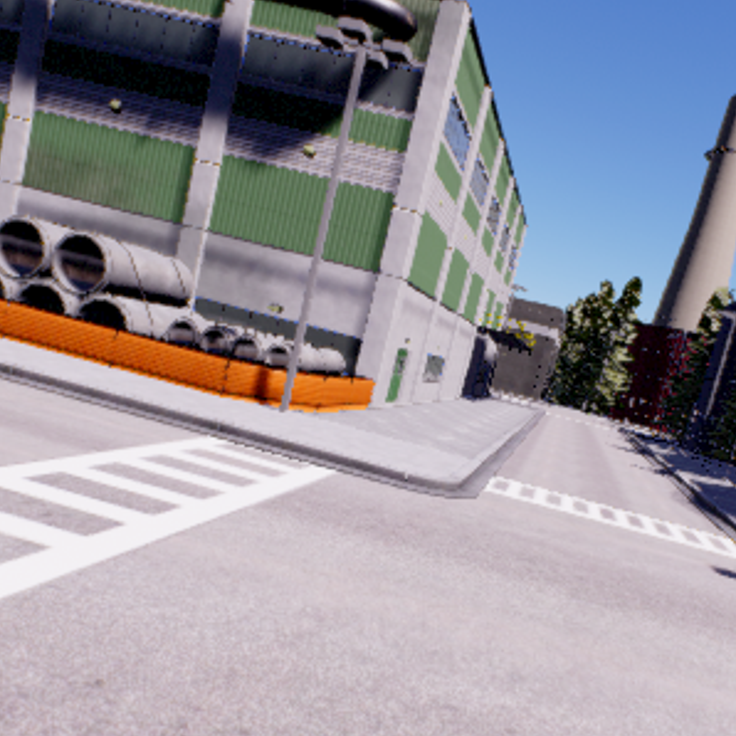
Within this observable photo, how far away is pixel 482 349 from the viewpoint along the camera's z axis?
202ft

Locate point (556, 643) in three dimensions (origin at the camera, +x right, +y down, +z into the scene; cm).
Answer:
(219, 319, 863)

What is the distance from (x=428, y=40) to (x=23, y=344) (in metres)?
17.8

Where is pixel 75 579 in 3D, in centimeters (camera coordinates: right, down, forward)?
(-274, 204, 769)

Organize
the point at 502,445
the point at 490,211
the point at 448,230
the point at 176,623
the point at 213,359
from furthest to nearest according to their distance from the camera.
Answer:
the point at 490,211, the point at 448,230, the point at 502,445, the point at 213,359, the point at 176,623

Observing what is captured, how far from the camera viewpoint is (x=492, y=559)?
11.9 metres

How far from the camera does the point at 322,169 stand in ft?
104

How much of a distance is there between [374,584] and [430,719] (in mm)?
3329

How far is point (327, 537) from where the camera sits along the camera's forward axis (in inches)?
439

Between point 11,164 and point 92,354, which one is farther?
point 11,164

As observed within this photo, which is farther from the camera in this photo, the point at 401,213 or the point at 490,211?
the point at 490,211

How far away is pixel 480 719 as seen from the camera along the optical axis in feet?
20.7

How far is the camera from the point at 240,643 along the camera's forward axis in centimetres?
694

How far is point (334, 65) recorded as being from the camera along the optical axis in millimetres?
31657

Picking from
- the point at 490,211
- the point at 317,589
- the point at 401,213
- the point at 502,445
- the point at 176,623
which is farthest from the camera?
the point at 490,211

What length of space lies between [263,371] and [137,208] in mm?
13450

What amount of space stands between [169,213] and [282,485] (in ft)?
70.8

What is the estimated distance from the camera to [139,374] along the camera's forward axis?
23.0 m

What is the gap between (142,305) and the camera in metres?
27.7

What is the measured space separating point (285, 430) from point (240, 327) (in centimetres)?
1226

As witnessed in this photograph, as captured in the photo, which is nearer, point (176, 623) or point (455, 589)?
point (176, 623)

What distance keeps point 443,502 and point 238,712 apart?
10327 millimetres

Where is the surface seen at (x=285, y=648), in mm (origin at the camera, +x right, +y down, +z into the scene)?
(-733, 2553, 7016)
